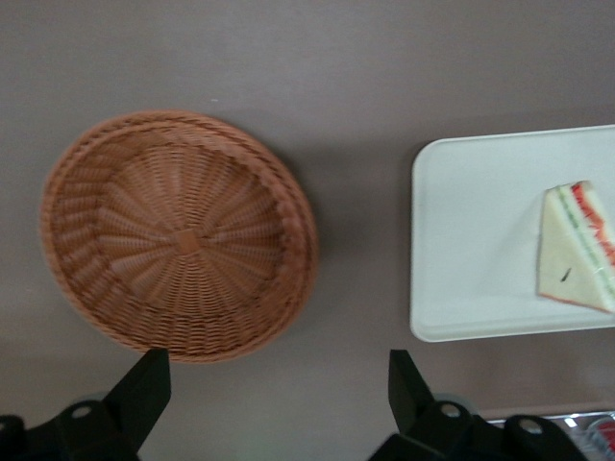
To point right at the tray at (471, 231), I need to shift 8 inches right and 0 inches up.
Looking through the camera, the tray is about 18 inches away.
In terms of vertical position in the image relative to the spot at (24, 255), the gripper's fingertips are further down.
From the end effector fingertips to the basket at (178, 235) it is 12 inches.
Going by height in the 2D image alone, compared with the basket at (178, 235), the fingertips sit lower.
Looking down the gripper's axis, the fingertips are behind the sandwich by 9 inches.
